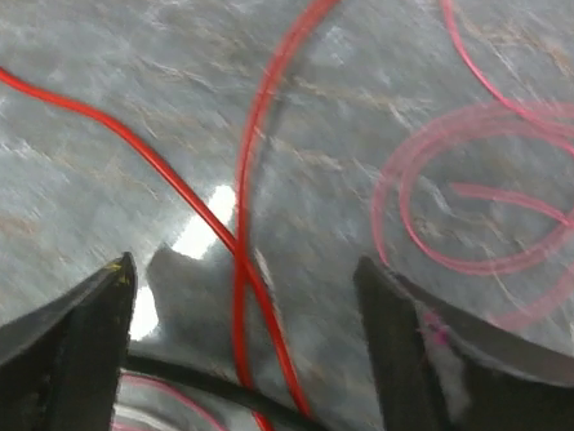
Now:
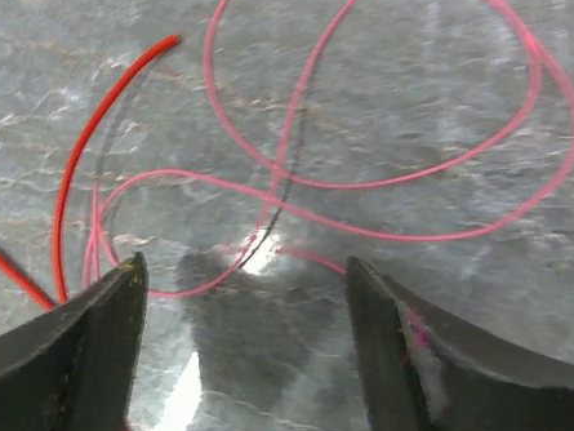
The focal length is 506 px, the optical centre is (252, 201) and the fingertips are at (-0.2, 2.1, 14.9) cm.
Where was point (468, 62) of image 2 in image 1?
out of view
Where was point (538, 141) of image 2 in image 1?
out of view
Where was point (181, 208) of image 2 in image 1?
[388, 136]
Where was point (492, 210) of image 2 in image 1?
out of view
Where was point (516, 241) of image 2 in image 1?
out of view
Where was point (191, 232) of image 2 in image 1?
[394, 164]
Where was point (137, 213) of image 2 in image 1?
[334, 133]
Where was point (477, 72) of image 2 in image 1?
out of view
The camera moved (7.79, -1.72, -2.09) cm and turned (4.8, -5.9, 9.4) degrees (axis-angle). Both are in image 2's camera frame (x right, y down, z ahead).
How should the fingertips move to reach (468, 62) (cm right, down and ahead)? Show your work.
Match in image 1: out of view, so can't triangulate
Estimated depth ≈ 15.2 cm
Right of the camera = (x - centre x) * depth / focal length = (468 - 252) * 15.2 / 506 = 6.5 cm
Down from the camera = (y - centre y) * depth / focal length = (62 - 201) * 15.2 / 506 = -4.2 cm
From the fingertips = (right, down, depth) - fingertips = (6.5, -4.2, 15.2) - (-0.2, 2.1, 14.9) = (6.7, -6.3, 0.3) cm
Between the fingers? no
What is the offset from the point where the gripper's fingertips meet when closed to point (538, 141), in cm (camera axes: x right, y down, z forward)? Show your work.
Match in image 1: out of view, so can't triangulate
Estimated depth ≈ 14.5 cm
Right of the camera = (x - centre x) * depth / focal length = (538 - 252) * 14.5 / 506 = 8.2 cm
Down from the camera = (y - centre y) * depth / focal length = (141 - 201) * 14.5 / 506 = -1.7 cm
From the fingertips = (right, down, depth) - fingertips = (8.2, -1.7, 14.5) - (-0.2, 2.1, 14.9) = (8.4, -3.8, -0.4) cm
Between the fingers? no
